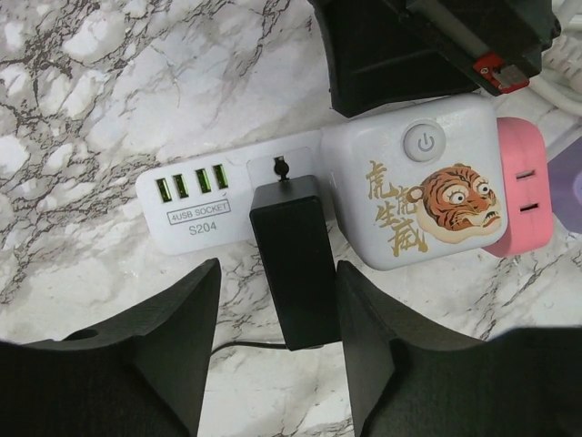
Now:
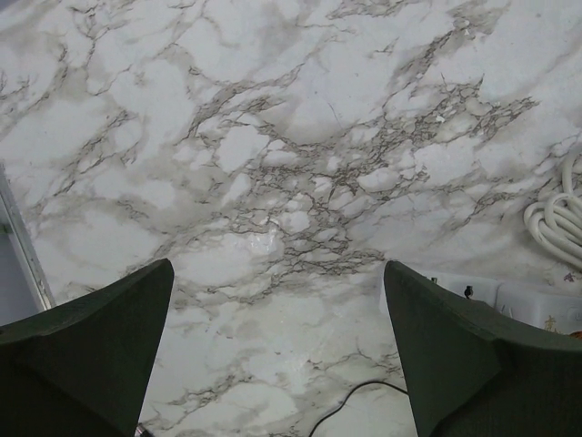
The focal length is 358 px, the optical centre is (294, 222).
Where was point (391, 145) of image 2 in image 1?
out of view
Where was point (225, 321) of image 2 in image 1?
out of view
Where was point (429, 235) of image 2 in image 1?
[210, 98]
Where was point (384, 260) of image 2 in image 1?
[160, 165]
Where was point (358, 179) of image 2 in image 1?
[65, 48]
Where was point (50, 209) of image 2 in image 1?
out of view
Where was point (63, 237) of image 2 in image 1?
out of view
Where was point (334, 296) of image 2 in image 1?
[113, 247]
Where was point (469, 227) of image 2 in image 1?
[266, 60]
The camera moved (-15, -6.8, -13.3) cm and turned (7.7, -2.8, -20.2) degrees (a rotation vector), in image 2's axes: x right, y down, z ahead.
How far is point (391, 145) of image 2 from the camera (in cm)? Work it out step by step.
In image 1: out of view, so can't triangulate
Depth by eye ≈ 35.5 cm
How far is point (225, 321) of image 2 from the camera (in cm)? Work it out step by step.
In image 1: out of view, so can't triangulate
Depth by eye ≈ 38.1 cm
